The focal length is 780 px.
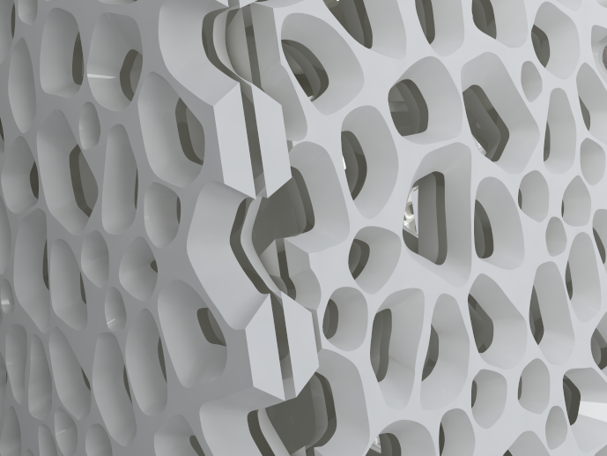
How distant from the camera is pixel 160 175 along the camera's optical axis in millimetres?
1161

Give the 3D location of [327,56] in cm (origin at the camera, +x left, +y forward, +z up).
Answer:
(-4, 123, 27)

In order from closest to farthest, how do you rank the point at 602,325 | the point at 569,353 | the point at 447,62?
the point at 447,62 < the point at 569,353 < the point at 602,325

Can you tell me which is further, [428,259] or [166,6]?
[428,259]

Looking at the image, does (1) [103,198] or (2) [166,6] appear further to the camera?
(1) [103,198]

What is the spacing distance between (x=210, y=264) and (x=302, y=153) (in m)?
0.22

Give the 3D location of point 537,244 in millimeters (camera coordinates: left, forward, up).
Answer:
(-444, 1508, -32)

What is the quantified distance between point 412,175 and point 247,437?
49 cm

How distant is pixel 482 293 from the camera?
1.43 meters

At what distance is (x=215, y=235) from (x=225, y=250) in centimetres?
3

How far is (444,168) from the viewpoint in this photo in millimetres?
1413

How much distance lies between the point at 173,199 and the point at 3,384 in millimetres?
939

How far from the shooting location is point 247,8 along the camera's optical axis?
1.19 metres

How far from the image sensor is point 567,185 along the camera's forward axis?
5.42ft

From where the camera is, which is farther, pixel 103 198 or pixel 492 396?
pixel 492 396

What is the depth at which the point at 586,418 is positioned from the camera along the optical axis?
1630 mm

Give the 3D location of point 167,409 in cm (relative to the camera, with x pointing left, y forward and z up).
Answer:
(21, 121, -28)

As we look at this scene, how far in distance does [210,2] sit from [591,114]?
1051 millimetres

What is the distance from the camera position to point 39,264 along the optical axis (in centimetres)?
163

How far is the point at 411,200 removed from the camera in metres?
5.32

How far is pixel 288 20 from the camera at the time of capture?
45.5 inches

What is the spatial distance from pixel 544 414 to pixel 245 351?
2.29ft

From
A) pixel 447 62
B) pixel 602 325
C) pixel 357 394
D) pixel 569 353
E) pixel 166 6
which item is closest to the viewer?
pixel 166 6
